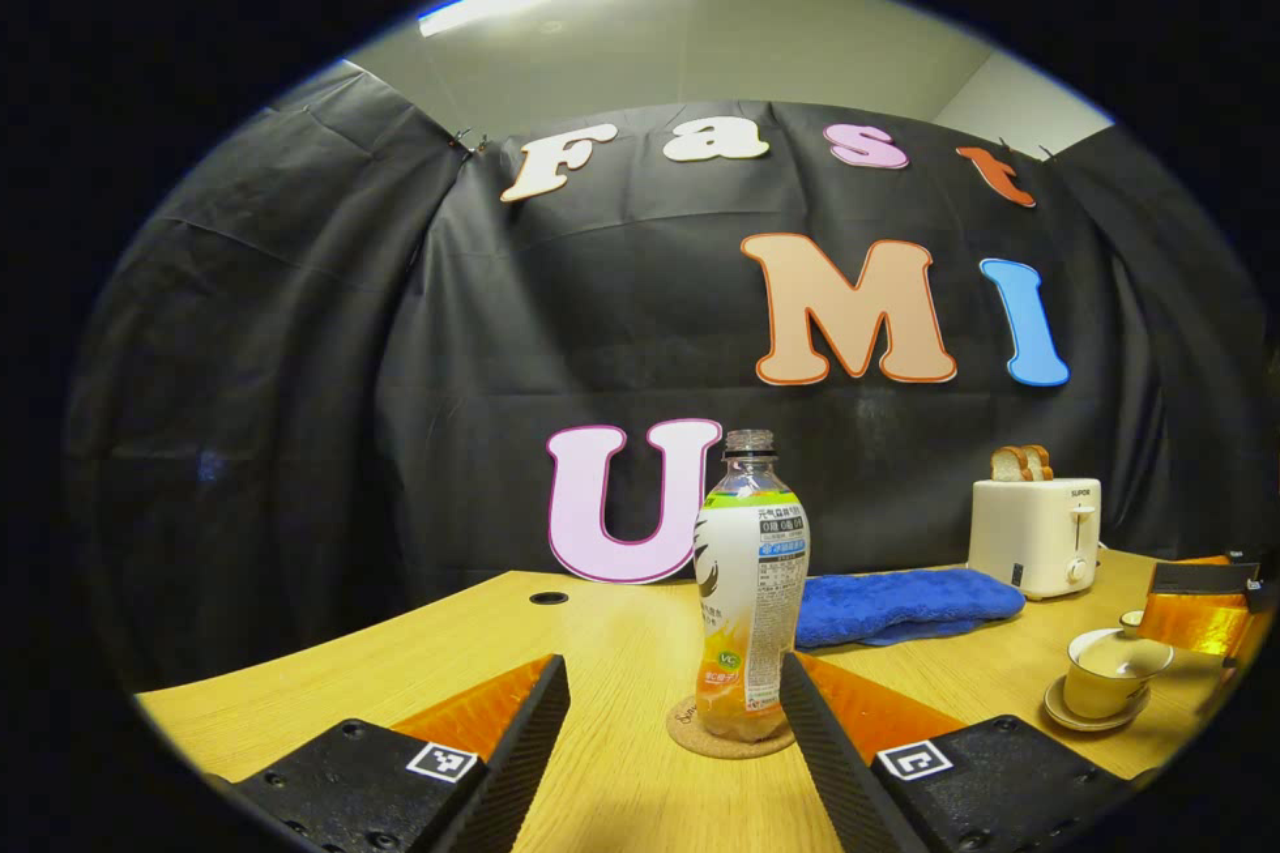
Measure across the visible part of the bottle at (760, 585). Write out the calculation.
Physical span: about 5.0 cm
Edges: (698, 583), (802, 587)
Span in pixels = sqrt((802 - 698)^2 + (587 - 583)^2) = 104 px
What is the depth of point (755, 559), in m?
0.180
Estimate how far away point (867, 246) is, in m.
0.568
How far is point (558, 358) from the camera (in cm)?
65.8
